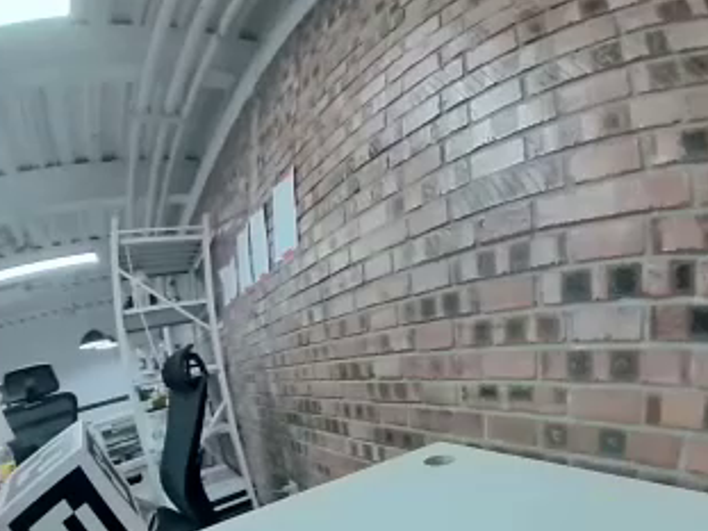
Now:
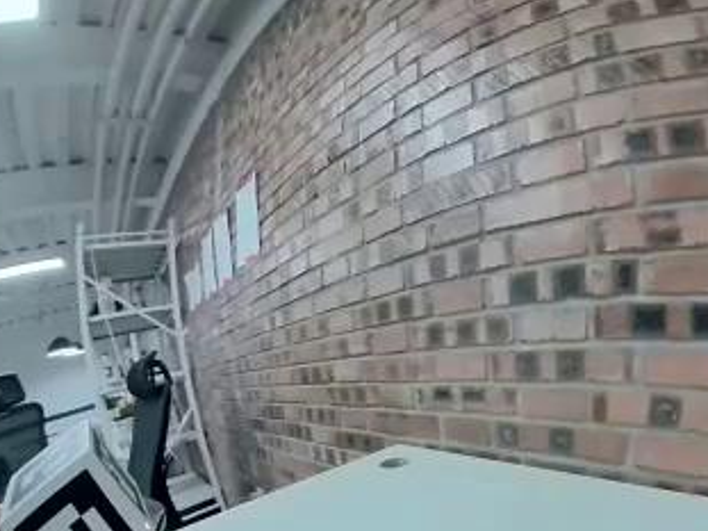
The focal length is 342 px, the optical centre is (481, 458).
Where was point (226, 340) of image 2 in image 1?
[262, 335]
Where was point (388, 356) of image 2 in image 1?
[431, 353]
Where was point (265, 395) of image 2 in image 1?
[301, 390]
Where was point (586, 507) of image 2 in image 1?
[640, 510]
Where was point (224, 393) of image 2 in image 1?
[258, 387]
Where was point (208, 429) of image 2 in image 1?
[241, 422]
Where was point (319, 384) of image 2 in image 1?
[359, 379]
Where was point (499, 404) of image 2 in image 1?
[548, 404]
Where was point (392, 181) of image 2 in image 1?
[438, 176]
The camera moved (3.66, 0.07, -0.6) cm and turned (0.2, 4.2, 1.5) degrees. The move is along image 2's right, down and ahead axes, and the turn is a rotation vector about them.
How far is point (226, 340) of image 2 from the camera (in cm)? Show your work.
Same point in image 1: (262, 335)
Lens distortion: too large to triangulate
Depth ≈ 127.9 cm
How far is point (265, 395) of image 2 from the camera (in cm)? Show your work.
Same point in image 1: (301, 390)
Lens distortion: too large to triangulate
Depth ≈ 114.6 cm
